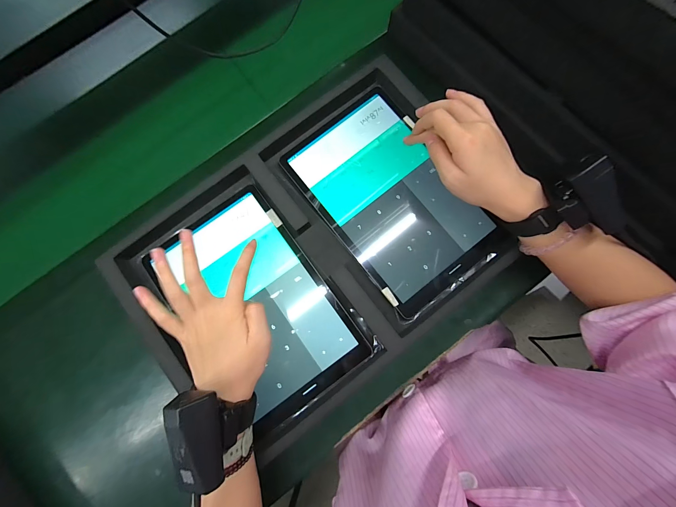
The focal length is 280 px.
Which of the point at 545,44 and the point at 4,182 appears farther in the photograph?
the point at 4,182

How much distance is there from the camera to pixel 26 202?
386mm

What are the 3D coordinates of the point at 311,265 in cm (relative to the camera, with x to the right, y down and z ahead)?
(-3.2, 1.5, 34.3)

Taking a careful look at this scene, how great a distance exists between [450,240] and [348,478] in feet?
0.935

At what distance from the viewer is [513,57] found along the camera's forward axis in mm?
304

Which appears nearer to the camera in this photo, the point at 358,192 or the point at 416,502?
the point at 416,502

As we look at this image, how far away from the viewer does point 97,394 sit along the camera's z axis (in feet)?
1.150

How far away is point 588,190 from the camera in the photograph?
240mm

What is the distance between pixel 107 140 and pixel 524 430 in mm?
602

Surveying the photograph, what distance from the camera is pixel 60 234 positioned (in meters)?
0.374

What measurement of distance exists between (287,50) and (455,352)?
524mm

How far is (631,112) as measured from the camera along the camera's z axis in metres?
0.263

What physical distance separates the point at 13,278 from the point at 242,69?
0.421 meters

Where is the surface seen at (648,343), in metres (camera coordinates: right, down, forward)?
(0.261, 0.076, 0.239)

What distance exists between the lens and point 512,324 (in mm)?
1111

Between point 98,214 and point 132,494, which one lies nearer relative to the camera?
point 132,494

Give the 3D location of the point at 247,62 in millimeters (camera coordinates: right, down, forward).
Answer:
(-130, -276, 410)

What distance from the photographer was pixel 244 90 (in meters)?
0.407

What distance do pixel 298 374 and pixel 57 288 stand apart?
1.088ft

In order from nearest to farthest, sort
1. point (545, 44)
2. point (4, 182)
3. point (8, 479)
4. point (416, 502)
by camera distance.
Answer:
point (416, 502), point (545, 44), point (8, 479), point (4, 182)

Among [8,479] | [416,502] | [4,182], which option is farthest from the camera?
[4,182]

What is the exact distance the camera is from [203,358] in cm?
26.6

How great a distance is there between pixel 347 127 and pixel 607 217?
287 millimetres
